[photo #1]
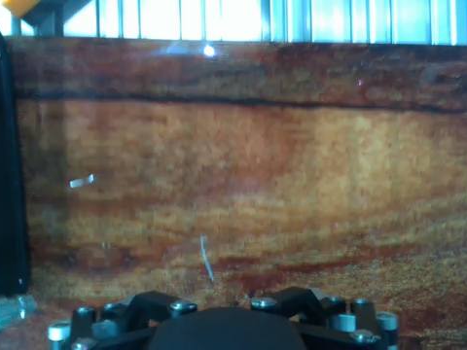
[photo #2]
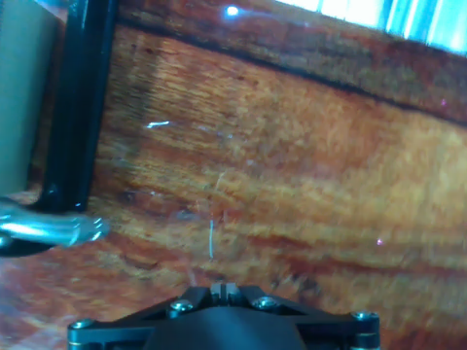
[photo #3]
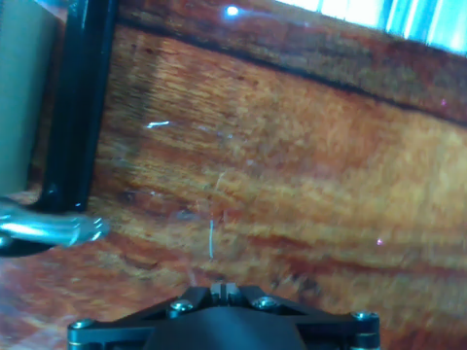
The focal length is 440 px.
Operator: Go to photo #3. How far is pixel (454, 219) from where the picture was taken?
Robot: approximately 42.3 cm
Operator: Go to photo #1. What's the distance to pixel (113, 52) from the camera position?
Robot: approximately 42.0 cm
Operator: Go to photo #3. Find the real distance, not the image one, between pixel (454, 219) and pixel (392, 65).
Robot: approximately 15.8 cm
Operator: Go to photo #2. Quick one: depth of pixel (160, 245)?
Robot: approximately 42.2 cm
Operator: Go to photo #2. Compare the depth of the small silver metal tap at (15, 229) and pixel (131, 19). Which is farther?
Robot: pixel (131, 19)
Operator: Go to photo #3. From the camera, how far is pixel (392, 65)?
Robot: approximately 42.1 cm
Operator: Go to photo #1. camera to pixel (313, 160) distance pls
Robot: approximately 42.7 cm
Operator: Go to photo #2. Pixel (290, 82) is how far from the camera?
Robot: approximately 41.0 cm
